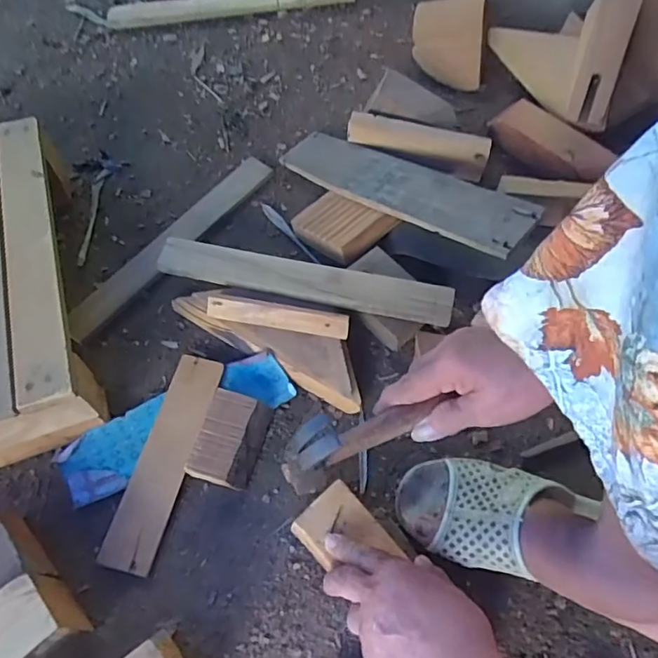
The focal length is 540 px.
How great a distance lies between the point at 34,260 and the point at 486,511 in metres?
0.489

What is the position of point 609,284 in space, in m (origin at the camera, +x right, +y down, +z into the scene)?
(0.137, -0.022, 0.263)

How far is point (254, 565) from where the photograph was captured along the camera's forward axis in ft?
1.575

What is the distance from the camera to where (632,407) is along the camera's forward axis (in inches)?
9.64

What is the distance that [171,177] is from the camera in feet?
2.382

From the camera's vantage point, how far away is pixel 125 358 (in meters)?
0.579

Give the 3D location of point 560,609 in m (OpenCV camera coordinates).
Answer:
(0.200, 0.243, 0.464)

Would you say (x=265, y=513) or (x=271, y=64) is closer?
(x=265, y=513)

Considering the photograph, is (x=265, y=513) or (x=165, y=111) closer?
(x=265, y=513)

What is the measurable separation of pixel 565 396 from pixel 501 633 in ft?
0.836

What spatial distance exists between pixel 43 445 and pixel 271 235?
0.340m

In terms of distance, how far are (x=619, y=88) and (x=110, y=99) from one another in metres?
0.733

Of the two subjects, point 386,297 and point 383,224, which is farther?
point 383,224

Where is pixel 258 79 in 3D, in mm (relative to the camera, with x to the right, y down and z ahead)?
(-109, -387, 834)

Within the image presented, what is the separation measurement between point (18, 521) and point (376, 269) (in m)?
0.431

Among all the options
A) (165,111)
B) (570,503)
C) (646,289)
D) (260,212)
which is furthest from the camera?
(165,111)

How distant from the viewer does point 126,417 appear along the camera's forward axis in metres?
0.536

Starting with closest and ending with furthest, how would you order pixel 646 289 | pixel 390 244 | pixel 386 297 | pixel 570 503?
pixel 646 289
pixel 570 503
pixel 386 297
pixel 390 244

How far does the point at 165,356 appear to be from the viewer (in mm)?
582

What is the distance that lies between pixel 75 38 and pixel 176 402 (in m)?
0.740

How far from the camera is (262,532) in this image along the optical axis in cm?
49.3

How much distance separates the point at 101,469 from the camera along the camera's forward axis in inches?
20.31

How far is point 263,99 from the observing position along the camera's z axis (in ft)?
2.651
